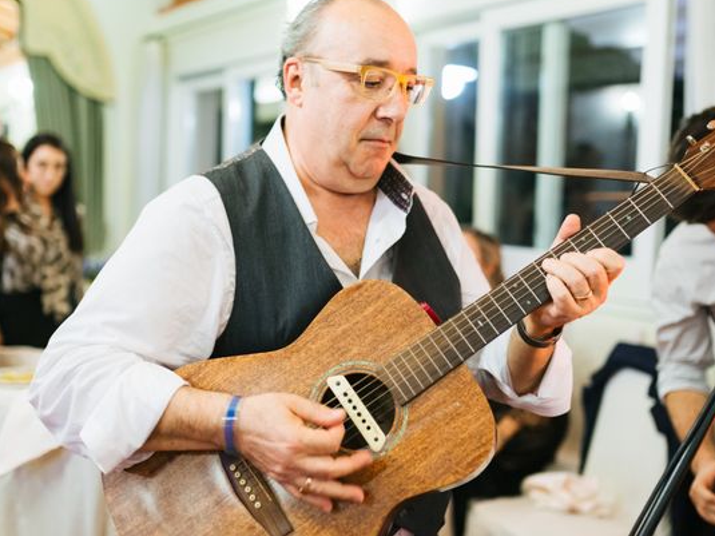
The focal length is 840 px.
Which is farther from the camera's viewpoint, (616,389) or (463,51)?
(463,51)

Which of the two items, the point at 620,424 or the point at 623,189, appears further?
the point at 623,189

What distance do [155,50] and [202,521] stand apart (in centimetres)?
600

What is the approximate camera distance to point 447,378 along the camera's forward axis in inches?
50.6

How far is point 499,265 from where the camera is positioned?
3.43 meters

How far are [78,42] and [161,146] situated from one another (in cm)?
99

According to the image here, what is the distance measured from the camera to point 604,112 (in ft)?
12.2

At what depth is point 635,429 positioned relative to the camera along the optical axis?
284 centimetres

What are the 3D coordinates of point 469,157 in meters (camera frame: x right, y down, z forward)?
(0.59, -0.59, 4.46)

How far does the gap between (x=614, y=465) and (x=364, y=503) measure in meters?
1.88

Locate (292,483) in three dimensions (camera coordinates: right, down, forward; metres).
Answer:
(-0.09, 0.31, 1.21)

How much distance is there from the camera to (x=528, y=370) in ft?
4.51

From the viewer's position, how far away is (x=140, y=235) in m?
1.30

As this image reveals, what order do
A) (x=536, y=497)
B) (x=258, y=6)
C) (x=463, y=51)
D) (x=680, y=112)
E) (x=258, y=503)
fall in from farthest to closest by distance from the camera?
(x=258, y=6) → (x=463, y=51) → (x=680, y=112) → (x=536, y=497) → (x=258, y=503)

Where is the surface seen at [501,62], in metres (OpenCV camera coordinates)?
(0.69, -0.98, 4.02)

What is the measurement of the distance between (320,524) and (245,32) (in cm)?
519

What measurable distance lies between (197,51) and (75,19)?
959 millimetres

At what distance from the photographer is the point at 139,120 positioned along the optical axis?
680cm

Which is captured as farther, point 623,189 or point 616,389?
point 623,189

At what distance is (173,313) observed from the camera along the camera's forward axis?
1283 mm

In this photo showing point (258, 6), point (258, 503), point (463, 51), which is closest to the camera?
point (258, 503)

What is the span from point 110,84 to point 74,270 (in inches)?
123

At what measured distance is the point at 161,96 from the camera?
679cm
